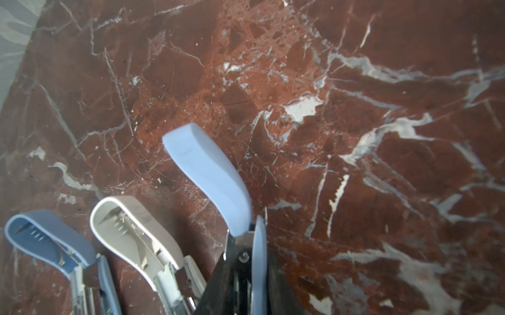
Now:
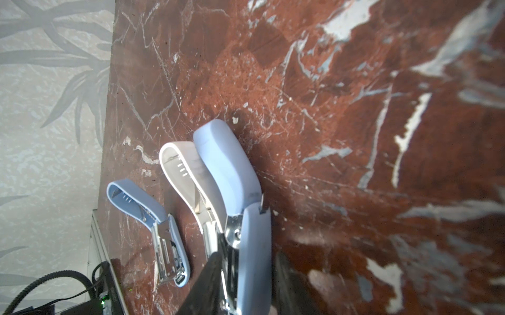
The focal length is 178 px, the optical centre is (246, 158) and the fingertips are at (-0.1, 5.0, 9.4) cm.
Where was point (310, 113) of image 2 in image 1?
[271, 170]
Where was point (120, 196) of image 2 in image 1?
[26, 232]
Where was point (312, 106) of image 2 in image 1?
[273, 165]
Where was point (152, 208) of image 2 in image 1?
[75, 246]
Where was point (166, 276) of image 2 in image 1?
out of view
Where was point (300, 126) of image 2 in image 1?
[263, 180]
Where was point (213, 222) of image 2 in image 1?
[167, 267]
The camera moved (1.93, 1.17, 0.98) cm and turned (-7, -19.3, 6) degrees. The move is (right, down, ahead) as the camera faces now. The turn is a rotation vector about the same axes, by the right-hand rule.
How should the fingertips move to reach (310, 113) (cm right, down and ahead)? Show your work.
In image 1: (271, 170)
Lens distortion: small, but non-square pixels can throw off triangulation
Depth by eye ~ 8.9 cm
Right of the camera = (x - centre x) * depth / focal length = (310 - 246) * 8.9 / 178 = 3.2 cm
Down from the camera = (y - centre y) * depth / focal length = (113 - 158) * 8.9 / 178 = -2.2 cm
Offset = (right, down, depth) - fingertips = (3.2, -2.2, 8.9) - (-0.1, 5.0, 9.4) = (3.3, -7.2, -0.5) cm
Would the fingertips close on that exact spot? no
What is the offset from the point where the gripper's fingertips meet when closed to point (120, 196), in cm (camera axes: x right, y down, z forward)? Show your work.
In image 1: (26, 232)
Lens distortion: small
Without the rotation = (26, 232) rotated by (7, 19.3, -6) degrees = (146, 206)
Shift in x = 146 - 120 = 26 px
Pixels from centre = 146 - 246 = -100 px
Depth = (focal length * move right - pixels from centre * move ahead) / shift = (178 * 1.93 - (-100) * 0.98) / 26 = (343.54 - (-98)) / 26 = 441.54 / 26 = 17.0 cm
Right of the camera ~ -12.0 cm
Down from the camera ~ 3.4 cm
Offset = (right, down, depth) - fingertips = (-12.0, 3.4, 17.0) - (-0.1, 5.0, 9.4) = (-11.9, -1.6, 7.6) cm
Would the fingertips close on that exact spot? no
